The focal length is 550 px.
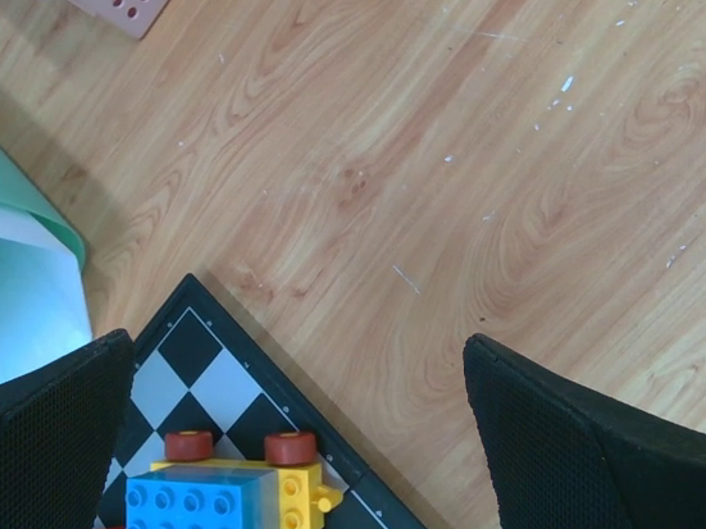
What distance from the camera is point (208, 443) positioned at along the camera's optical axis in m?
0.304

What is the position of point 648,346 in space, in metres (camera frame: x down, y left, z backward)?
(0.039, -0.139, -0.274)

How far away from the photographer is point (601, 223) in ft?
0.942

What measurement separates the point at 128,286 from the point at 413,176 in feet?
0.686

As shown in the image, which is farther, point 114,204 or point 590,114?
point 114,204

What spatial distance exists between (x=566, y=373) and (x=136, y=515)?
0.220 meters

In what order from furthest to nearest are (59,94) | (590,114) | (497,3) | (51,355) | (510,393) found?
(59,94)
(51,355)
(497,3)
(590,114)
(510,393)

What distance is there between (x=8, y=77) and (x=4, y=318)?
205 millimetres

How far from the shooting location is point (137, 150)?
38.7cm

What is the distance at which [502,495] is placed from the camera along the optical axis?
0.123 meters

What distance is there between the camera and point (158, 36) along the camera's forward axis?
1.290 ft

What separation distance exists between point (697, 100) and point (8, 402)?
31.2cm

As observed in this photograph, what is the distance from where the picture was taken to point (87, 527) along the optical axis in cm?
11.2

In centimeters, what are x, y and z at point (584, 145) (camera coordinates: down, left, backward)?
(-6.1, -11.7, -29.4)

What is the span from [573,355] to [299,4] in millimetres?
268

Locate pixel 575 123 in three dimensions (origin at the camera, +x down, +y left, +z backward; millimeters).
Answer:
(-72, -114, -297)

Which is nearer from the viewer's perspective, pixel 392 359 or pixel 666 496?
pixel 666 496

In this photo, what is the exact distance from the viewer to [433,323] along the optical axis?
0.307m

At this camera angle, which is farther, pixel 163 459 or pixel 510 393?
pixel 163 459

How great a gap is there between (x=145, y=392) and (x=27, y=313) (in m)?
0.136

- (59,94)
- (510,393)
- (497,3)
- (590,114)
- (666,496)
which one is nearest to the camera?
(666,496)

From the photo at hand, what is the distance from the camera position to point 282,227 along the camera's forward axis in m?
0.343

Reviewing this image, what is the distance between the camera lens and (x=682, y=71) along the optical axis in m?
0.284
